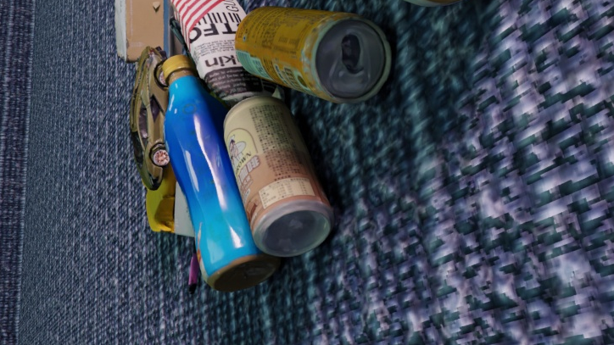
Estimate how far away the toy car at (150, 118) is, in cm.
85.3
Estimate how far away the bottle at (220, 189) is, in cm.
66.8
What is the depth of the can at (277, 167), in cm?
57.5
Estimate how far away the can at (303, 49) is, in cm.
54.7
